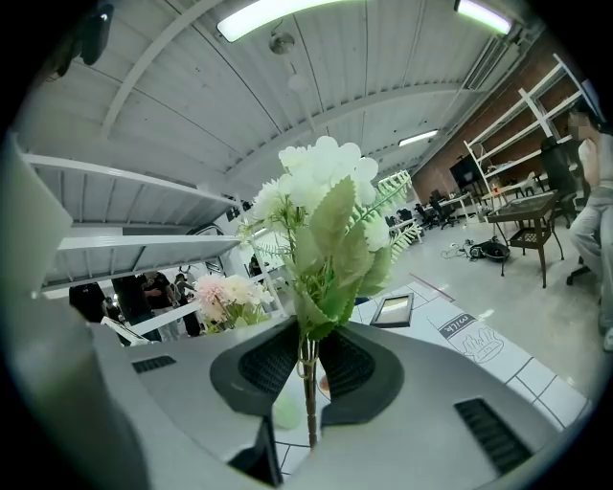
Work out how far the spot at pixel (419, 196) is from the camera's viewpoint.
407.8cm
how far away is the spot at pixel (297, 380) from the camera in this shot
29.7cm
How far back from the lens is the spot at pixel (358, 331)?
7.6cm
